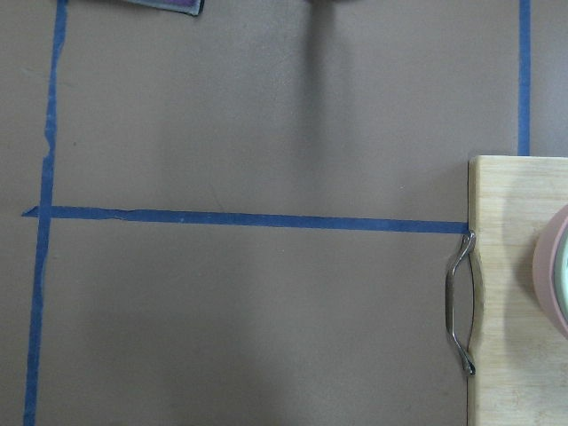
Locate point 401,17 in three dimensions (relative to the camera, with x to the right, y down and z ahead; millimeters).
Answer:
(101, -168, 354)

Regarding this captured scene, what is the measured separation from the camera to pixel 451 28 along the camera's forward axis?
0.355 m

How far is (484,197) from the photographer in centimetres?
33.2

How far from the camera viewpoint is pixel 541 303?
298 millimetres

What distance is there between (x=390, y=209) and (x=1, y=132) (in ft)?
1.090

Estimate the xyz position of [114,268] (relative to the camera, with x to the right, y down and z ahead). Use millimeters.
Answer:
(-141, 47, 338)

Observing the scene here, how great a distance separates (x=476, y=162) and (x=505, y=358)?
0.159 metres

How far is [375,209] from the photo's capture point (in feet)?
1.134

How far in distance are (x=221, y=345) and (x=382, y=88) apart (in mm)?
255

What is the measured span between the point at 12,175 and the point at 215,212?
17.0cm

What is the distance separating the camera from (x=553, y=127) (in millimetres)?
352

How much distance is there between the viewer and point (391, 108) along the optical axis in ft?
1.148

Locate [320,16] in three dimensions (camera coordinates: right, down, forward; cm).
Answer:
(3.1, -16.8, 35.2)

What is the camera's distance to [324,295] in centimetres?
34.1

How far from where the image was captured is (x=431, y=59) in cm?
35.3

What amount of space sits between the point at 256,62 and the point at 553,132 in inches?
10.32

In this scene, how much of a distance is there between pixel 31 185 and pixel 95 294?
10.5 cm

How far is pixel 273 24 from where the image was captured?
0.351 m
